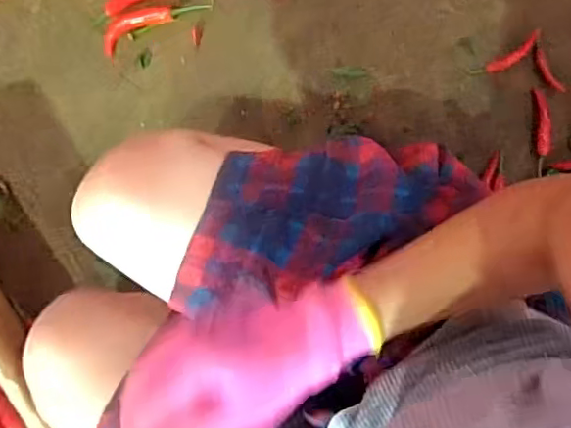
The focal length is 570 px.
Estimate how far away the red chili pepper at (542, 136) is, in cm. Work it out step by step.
Edges: (540, 89), (543, 173)
Actual size ~ 11.9 cm
Size in pixels = sqrt((543 - 540)**2 + (173 - 89)**2) = 84 px
Distance = focal length * actual size / size in pixels = 570 * 11.9 / 84 = 80.8 cm
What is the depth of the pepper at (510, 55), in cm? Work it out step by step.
Edges: (484, 72), (540, 34)
Actual size ~ 9.6 cm
Size in pixels = sqrt((540 - 484)**2 + (72 - 34)**2) = 68 px
Distance = focal length * actual size / size in pixels = 570 * 9.6 / 68 = 80.5 cm
